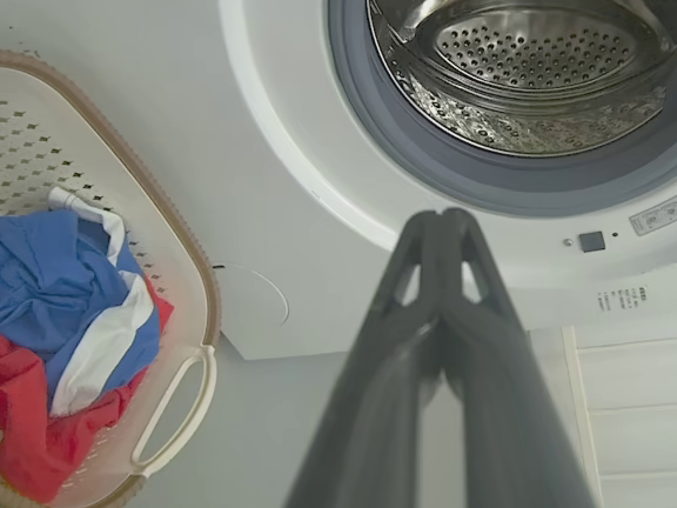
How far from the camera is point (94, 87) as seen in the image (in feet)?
1.794

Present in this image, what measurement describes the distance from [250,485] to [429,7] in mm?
693

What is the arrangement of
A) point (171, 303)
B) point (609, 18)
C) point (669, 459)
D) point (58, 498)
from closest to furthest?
point (58, 498) → point (171, 303) → point (609, 18) → point (669, 459)

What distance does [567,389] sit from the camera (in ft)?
6.861

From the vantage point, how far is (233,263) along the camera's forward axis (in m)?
0.661

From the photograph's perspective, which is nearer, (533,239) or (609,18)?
(533,239)

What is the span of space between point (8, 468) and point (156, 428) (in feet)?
0.346

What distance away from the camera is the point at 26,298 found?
1.552ft

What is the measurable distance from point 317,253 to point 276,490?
0.396 m

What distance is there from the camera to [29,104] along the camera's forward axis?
47.7cm

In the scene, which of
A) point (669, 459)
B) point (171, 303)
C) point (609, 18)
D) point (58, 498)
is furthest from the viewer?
point (669, 459)

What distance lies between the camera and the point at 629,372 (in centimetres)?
201.3

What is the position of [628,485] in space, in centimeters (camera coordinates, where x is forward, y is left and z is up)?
(203.8, -105.2, -86.2)

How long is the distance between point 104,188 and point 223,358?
0.331 metres

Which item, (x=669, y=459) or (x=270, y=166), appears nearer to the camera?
(x=270, y=166)

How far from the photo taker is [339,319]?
67.7cm

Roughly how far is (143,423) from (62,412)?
2.56 inches

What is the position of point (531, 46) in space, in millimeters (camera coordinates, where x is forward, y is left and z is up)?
(789, -278, 304)

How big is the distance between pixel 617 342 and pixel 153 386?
1.861 meters

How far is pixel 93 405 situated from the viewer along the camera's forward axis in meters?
0.499

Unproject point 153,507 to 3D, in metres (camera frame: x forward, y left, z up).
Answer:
(0.680, 0.188, -0.262)

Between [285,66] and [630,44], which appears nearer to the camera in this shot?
[285,66]

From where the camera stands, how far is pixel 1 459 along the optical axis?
0.441m
